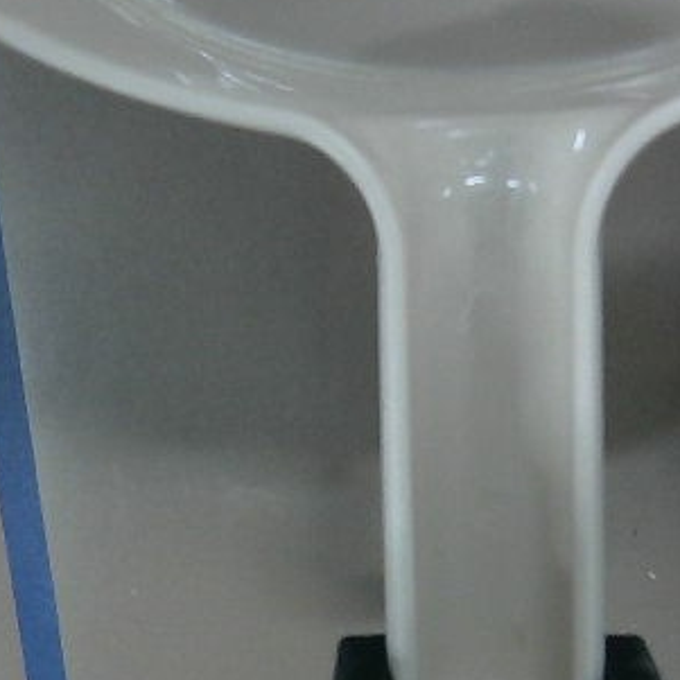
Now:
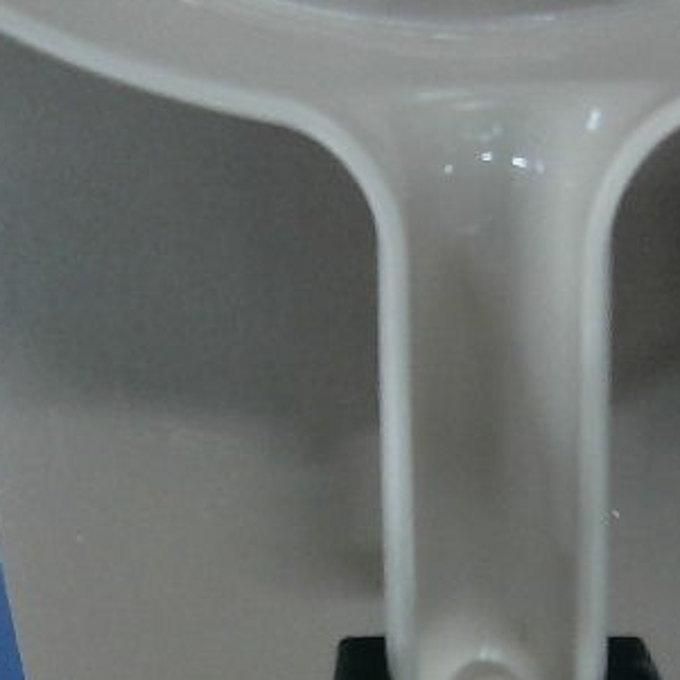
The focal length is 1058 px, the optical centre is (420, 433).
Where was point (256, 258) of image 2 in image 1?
[312, 325]
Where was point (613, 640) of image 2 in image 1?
on the gripper
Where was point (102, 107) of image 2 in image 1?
[176, 185]
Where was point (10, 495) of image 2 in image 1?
[70, 549]
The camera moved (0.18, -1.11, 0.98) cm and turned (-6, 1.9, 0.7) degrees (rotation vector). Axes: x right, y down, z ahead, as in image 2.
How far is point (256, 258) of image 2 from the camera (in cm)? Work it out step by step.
In image 1: (312, 325)
Lens distortion: small
Without the rotation = (312, 325) rotated by (6, -1.9, -0.7) degrees = (272, 212)
Shift in y = 212 - 258 = -46 px
Pixels from centre = 212 - 433 = -221 px
Depth = (focal length * move down - pixels from centre * move ahead) / shift = (1058 * (-1.11) - (-221) * 0.98) / (-46) = (-1174.38 - (-216.58)) / (-46) = -957.8 / (-46) = 20.8 cm
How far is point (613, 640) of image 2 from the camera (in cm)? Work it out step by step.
In image 1: it moves with the camera, so can't triangulate
Depth by eye ≈ 15.3 cm
